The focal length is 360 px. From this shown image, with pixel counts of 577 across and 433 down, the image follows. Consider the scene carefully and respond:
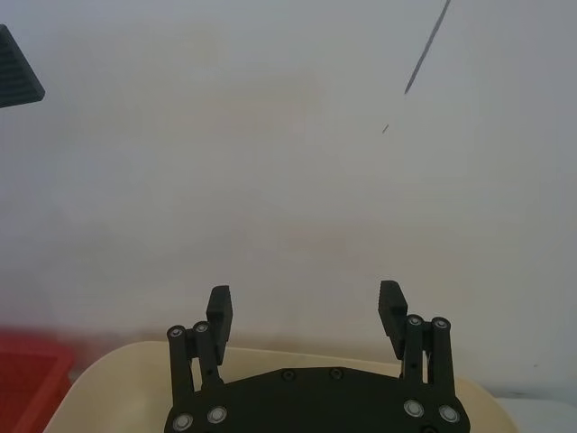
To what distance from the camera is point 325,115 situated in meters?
0.206

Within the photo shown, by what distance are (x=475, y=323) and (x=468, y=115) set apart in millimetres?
192

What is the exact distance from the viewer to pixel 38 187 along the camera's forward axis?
0.774 ft

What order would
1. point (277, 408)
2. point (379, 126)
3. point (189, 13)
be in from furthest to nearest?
point (379, 126), point (189, 13), point (277, 408)

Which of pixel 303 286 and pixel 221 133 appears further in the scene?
pixel 303 286

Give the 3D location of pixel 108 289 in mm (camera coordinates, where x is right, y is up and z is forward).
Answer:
(-151, -60, 293)

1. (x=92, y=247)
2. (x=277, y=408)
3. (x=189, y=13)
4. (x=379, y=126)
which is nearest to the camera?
(x=277, y=408)

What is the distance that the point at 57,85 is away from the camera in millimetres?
196

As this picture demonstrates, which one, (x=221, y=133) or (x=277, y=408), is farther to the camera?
(x=221, y=133)

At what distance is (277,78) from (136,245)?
16.1 centimetres

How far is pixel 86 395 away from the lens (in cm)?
28.2

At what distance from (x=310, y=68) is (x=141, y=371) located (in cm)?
29.1

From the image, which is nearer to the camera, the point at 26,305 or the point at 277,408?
the point at 277,408

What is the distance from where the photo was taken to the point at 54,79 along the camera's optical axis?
7.64 inches

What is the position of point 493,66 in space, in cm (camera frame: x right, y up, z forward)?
(11.0, 8.1, 19.0)

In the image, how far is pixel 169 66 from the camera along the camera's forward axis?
190 millimetres

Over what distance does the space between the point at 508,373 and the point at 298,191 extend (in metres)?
0.307

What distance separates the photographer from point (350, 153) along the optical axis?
0.220 m

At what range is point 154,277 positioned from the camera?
282mm

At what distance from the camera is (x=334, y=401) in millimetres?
102

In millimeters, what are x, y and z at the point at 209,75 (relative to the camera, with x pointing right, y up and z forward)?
(-44, 77, 193)

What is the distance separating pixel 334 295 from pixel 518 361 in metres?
0.215

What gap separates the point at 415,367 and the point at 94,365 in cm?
27.0
